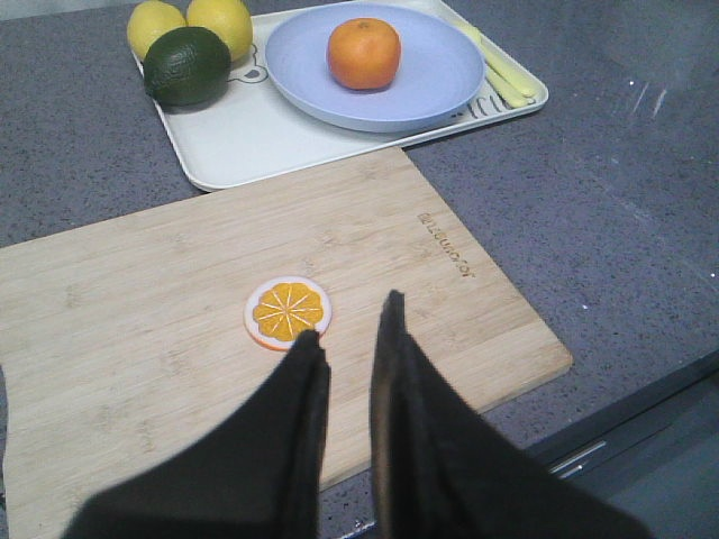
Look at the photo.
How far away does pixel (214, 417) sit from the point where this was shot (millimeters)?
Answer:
319 millimetres
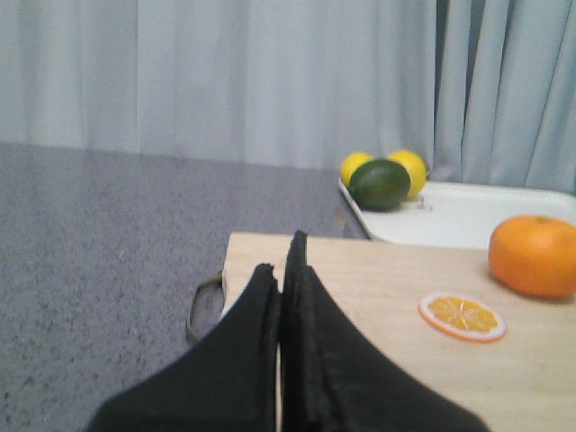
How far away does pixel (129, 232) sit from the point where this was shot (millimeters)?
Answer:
441 millimetres
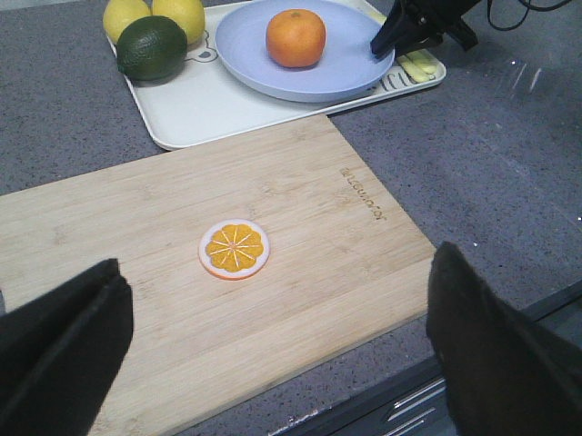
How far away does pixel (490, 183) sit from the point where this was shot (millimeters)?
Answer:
449 millimetres
